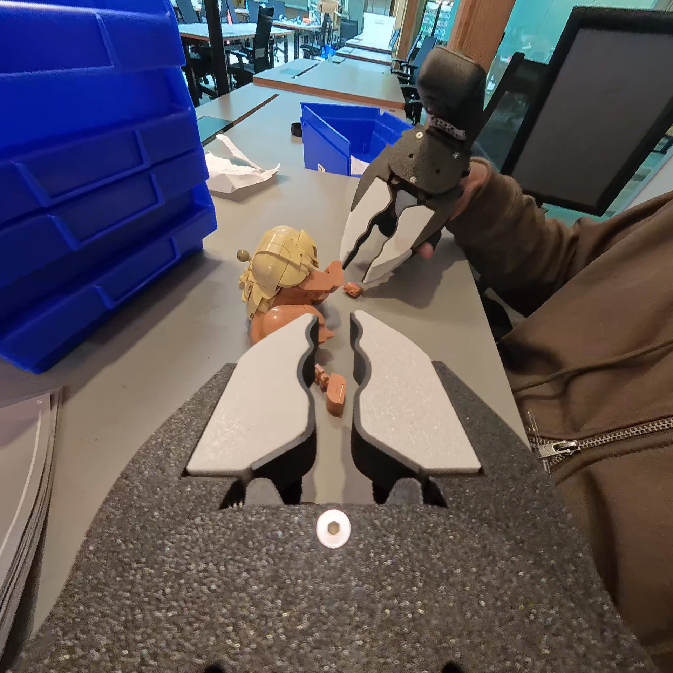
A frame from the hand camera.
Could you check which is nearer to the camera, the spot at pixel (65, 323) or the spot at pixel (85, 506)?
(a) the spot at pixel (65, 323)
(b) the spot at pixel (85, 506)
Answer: (b)
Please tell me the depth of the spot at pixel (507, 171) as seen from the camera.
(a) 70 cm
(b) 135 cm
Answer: (a)
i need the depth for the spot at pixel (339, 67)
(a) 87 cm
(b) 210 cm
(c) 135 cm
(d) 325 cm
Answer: (b)
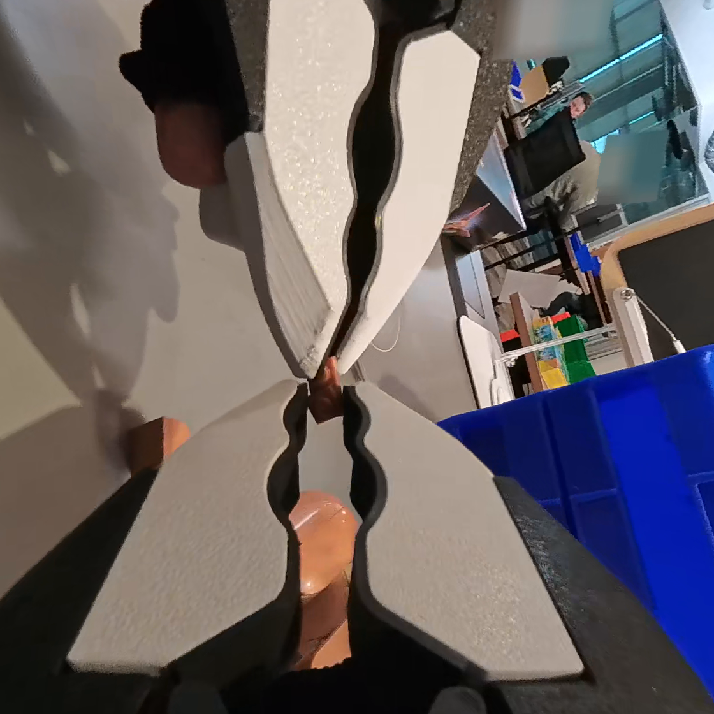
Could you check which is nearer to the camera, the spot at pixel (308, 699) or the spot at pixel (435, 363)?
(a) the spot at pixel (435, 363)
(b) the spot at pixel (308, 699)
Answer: (b)
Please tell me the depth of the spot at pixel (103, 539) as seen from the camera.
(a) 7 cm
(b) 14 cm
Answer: (a)
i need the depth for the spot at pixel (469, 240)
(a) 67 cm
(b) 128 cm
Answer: (a)
